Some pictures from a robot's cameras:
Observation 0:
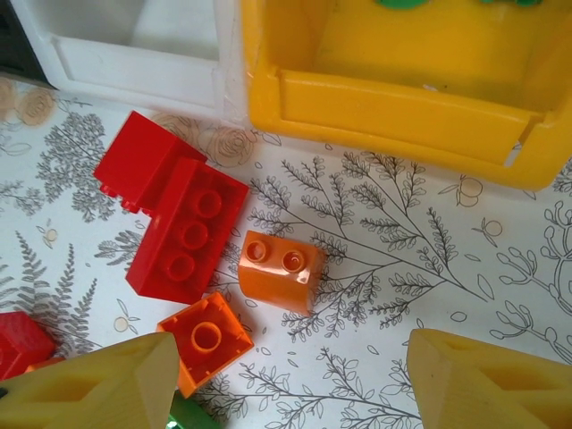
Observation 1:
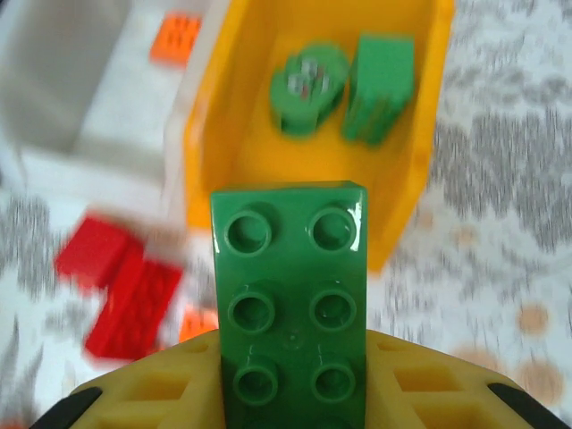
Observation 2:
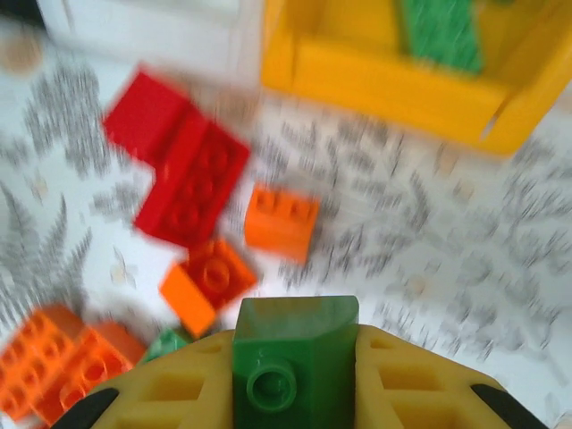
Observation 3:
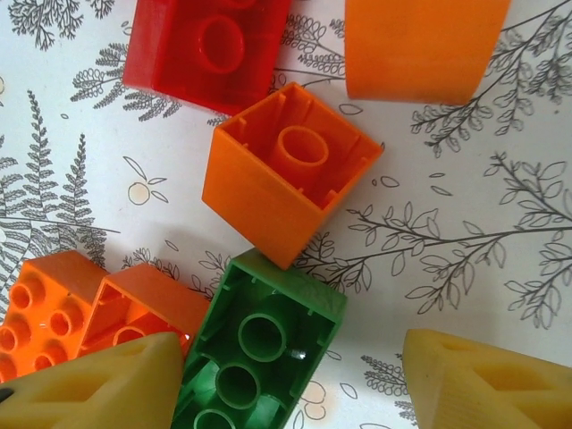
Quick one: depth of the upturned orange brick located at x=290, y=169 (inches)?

3.3 inches.

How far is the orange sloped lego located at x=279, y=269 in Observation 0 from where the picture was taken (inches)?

5.6 inches.

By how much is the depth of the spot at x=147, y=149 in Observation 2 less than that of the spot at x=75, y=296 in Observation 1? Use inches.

2.5 inches.

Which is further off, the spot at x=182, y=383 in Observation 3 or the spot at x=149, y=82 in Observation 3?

The spot at x=182, y=383 in Observation 3.

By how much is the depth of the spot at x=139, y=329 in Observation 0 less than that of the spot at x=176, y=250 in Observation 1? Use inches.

2.1 inches.

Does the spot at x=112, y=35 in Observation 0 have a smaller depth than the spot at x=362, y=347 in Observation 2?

No.

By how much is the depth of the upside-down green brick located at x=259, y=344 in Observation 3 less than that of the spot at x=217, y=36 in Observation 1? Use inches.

3.6 inches.

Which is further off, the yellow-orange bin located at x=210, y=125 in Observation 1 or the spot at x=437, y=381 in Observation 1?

The yellow-orange bin located at x=210, y=125 in Observation 1.

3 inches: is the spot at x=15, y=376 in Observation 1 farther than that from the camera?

Yes.

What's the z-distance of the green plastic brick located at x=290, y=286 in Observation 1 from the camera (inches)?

2.9 inches.

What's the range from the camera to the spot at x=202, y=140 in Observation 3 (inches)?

4.4 inches.

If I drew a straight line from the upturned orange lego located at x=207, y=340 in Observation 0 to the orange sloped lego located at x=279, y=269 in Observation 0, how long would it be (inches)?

2.0 inches.

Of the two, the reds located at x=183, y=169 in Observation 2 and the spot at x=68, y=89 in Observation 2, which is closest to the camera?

The reds located at x=183, y=169 in Observation 2.

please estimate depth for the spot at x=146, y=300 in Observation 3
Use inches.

3.9 inches.

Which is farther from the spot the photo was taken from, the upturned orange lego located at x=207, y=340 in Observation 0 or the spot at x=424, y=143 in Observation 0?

The upturned orange lego located at x=207, y=340 in Observation 0.

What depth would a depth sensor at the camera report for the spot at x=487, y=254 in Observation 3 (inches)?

3.7 inches.

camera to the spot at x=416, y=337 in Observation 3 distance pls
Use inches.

3.4 inches.

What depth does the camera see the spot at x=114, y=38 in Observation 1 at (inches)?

10.6 inches.

